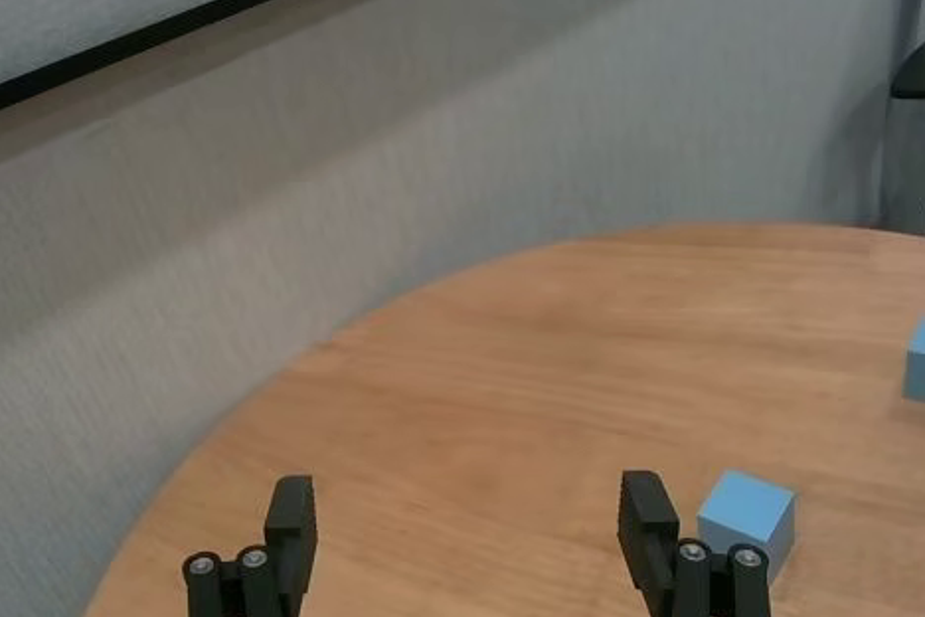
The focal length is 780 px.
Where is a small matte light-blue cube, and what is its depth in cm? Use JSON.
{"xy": [746, 509], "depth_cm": 32.3}
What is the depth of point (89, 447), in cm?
47.4
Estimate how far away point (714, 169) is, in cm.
93.1
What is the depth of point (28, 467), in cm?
45.1
